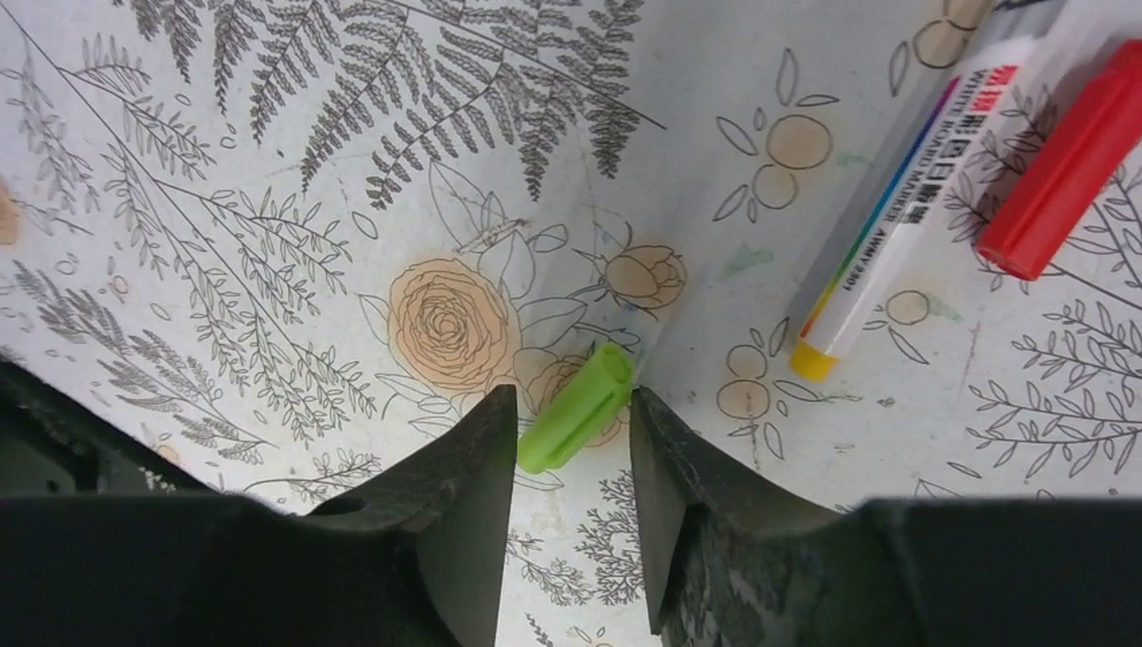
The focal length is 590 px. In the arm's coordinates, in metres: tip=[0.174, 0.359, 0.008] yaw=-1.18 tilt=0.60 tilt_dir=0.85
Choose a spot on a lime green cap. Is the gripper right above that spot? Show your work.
Lime green cap: pixel (577, 409)
Where the gripper would land: (574, 396)
Gap right in the image ≈ 0.001 m
Gap up in the image ≈ -0.004 m
Image right, in the arm's axes = (cos(yaw), sin(yaw)) = (cos(-1.18), sin(-1.18)) = (0.381, -0.925)
Image up, in the arm's axes = (-sin(yaw), cos(yaw)) = (0.925, 0.381)
Move = gap right · image right + gap up · image up = 0.001 · (0.381, -0.925) + (-0.004) · (0.925, 0.381) = (-0.003, -0.002) m
Goal = tip + move = (0.174, 0.359) + (-0.003, -0.002) = (0.171, 0.357) m
Distance to move = √((-0.003)² + (-0.002)²) = 0.004 m
Lined up (within 0.02 m)? 0.004 < 0.02, so yes
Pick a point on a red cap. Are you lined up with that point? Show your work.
Red cap: pixel (1064, 167)
Where the gripper would land: (574, 396)
Gap right in the image ≈ 0.091 m
Gap up in the image ≈ 0.060 m
Image right, in the arm's axes = (cos(yaw), sin(yaw)) = (cos(-1.18), sin(-1.18)) = (0.381, -0.925)
Image up, in the arm's axes = (-sin(yaw), cos(yaw)) = (0.925, 0.381)
Move = gap right · image right + gap up · image up = 0.091 · (0.381, -0.925) + 0.060 · (0.925, 0.381) = (0.090, -0.061) m
Goal = tip + move = (0.174, 0.359) + (0.090, -0.061) = (0.264, 0.298) m
Distance to move = √(0.090² + (-0.061)²) = 0.109 m
Lined up (within 0.02 m)? 0.109 ≥ 0.02, so no
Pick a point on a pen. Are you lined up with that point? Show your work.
Pen: pixel (889, 229)
Where the gripper would land: (574, 396)
Gap right in the image ≈ 0.066 m
Gap up in the image ≈ 0.047 m
Image right, in the arm's axes = (cos(yaw), sin(yaw)) = (cos(-1.18), sin(-1.18)) = (0.381, -0.925)
Image up, in the arm's axes = (-sin(yaw), cos(yaw)) = (0.925, 0.381)
Move = gap right · image right + gap up · image up = 0.066 · (0.381, -0.925) + 0.047 · (0.925, 0.381) = (0.069, -0.043) m
Goal = tip + move = (0.174, 0.359) + (0.069, -0.043) = (0.243, 0.316) m
Distance to move = √(0.069² + (-0.043)²) = 0.081 m
Lined up (within 0.02 m)? 0.081 ≥ 0.02, so no
